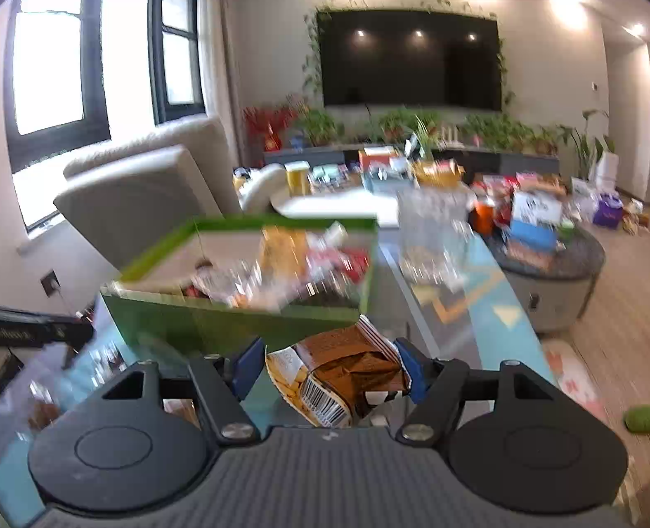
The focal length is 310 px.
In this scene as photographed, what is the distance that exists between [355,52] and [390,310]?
255.9cm

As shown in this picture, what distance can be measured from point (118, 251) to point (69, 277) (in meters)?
0.438

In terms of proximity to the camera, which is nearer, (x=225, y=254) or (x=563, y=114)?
(x=225, y=254)

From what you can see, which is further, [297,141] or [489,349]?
[297,141]

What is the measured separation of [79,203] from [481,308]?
1.014m

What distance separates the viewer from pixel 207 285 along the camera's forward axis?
1.088 feet

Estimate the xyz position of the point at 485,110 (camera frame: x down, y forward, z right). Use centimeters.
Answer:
(-135.2, 217.3, 139.6)

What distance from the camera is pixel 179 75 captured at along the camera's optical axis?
1.863 m

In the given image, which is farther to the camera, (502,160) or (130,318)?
(502,160)

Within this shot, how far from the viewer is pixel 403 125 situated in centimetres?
229.6

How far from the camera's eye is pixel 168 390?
0.260 ft

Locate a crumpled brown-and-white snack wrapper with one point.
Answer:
(346, 371)

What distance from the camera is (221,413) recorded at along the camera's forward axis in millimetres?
61

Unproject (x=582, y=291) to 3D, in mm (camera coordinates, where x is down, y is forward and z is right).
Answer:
(77, 672, 769)

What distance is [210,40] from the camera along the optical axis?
1835 mm

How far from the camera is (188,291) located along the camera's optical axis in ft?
1.057

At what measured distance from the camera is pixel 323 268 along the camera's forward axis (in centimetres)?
31.4

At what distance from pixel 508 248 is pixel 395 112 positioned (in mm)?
1955
